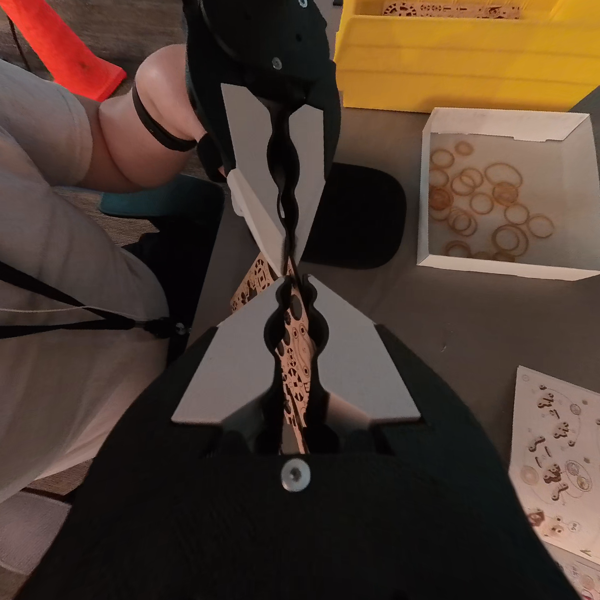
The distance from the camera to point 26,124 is 0.25 m.
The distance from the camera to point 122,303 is 0.33 m.
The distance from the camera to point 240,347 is 0.09 m.
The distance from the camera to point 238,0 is 0.12 m.
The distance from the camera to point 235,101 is 0.13 m.
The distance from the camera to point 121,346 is 0.32 m.
